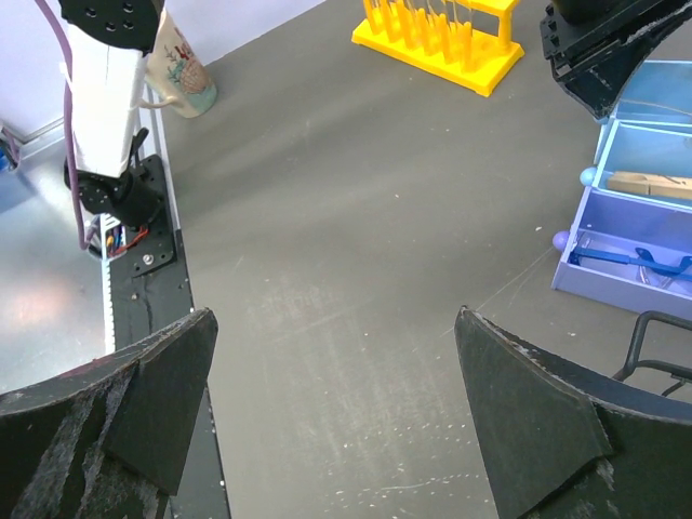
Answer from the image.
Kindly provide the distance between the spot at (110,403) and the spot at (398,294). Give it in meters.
That's roughly 0.390 meters.

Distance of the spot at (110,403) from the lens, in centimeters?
Its depth is about 8.1 centimeters.

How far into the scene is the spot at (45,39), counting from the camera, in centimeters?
65.2 centimeters.

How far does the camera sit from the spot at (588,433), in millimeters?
The spot at (588,433) sits about 71 millimeters away.

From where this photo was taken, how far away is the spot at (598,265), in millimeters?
It's roughly 405 millimeters from the lens.

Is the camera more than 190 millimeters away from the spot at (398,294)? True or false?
true

